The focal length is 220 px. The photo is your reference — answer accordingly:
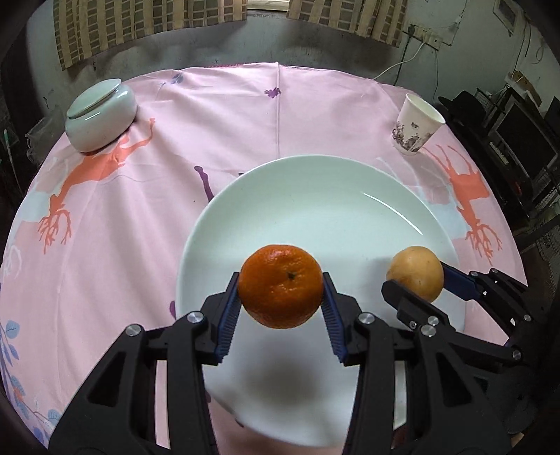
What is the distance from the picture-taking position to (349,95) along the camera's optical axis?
35.4 cm

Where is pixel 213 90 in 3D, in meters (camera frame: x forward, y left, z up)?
(0.318, 0.118, 0.233)

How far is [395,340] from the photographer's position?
6.5cm

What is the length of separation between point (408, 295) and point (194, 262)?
0.14 m

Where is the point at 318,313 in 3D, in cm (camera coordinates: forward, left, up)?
(15.6, -3.0, -7.2)

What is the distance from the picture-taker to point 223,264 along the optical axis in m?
0.16

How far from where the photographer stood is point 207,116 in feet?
0.91

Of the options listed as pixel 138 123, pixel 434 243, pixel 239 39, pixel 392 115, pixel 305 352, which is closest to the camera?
pixel 305 352

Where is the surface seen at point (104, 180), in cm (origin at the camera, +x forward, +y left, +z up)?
(20.5, 22.6, 5.4)

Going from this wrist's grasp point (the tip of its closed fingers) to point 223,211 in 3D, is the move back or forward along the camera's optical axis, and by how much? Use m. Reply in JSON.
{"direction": "forward", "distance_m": 0.038}

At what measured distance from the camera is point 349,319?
0.08 meters

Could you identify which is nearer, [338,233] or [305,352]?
[305,352]

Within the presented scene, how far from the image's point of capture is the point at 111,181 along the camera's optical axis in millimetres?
203

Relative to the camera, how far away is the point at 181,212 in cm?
19.6

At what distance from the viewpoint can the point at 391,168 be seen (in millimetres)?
261

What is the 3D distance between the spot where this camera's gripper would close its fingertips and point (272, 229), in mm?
65

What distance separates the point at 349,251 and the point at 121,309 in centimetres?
21.5

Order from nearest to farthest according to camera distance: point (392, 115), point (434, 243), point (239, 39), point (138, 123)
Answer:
point (434, 243)
point (138, 123)
point (392, 115)
point (239, 39)

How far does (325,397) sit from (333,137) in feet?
0.99

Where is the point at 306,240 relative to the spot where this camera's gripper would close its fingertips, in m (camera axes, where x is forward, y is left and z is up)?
(0.058, -0.023, 0.019)

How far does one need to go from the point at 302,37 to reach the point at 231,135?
77.8cm

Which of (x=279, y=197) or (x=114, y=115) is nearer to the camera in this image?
(x=279, y=197)

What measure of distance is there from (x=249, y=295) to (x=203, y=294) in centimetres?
6.3

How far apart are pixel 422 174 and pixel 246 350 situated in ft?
1.03

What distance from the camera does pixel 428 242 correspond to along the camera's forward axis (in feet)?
0.62

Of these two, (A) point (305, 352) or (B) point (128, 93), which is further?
(B) point (128, 93)

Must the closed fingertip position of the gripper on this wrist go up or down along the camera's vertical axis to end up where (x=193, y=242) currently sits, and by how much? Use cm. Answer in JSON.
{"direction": "up", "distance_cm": 2.0}
